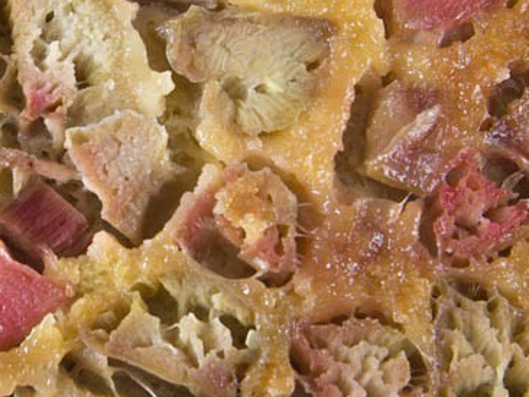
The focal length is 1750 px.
In reality, the chopped fruit chunk at (x=249, y=64) is 0.025 metres wide.
In the real world, the longest dimension of the chopped fruit chunk at (x=249, y=64) is about 0.035 metres.
In camera coordinates, the chopped fruit chunk at (x=249, y=64) has a depth of 0.382 metres.
